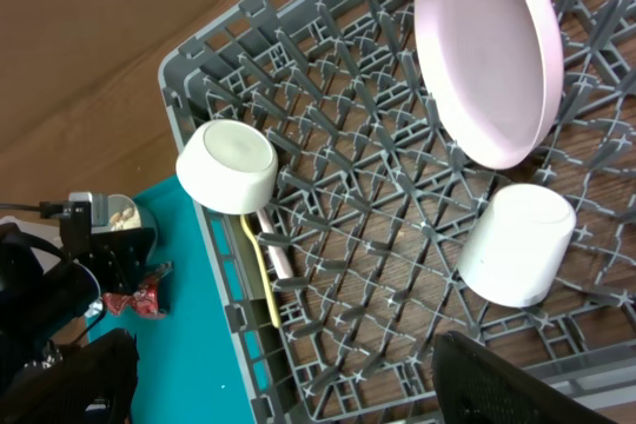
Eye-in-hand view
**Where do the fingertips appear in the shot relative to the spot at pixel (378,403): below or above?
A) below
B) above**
B) above

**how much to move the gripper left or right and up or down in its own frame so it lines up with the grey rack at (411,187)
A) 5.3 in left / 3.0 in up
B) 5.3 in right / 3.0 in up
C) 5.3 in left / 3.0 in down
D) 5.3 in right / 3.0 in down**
D) 5.3 in right / 3.0 in down

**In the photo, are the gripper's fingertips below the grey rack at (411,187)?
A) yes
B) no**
A) yes

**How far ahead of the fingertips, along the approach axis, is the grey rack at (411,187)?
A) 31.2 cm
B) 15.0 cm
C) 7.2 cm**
A) 31.2 cm

